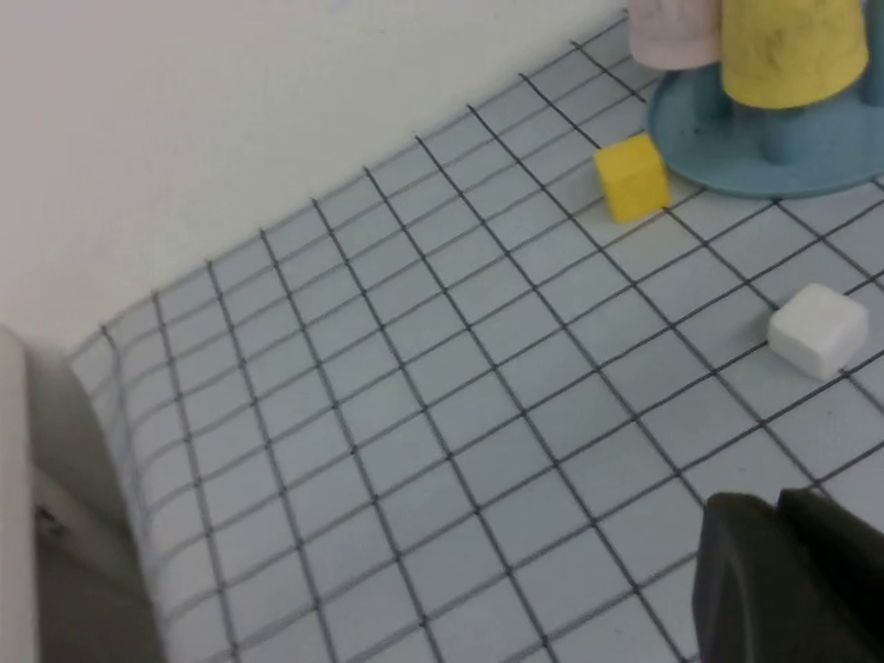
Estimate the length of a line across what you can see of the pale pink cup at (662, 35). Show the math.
Physical size ≈ 5.6 cm
Endpoints: (630, 35), (720, 35)
Apparent size = 720 - 630 = 90 px
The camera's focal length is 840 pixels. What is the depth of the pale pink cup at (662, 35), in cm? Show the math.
Depth = focal length * physical size / apparent size = 840 * 5.6 / 90 = 52.3 cm
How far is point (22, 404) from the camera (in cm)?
65.2
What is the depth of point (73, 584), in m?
0.765
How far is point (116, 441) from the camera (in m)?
0.635
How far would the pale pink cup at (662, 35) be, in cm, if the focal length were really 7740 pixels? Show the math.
Depth = focal length * physical size / apparent size = 7740 * 5.6 / 90 = 481.6 cm
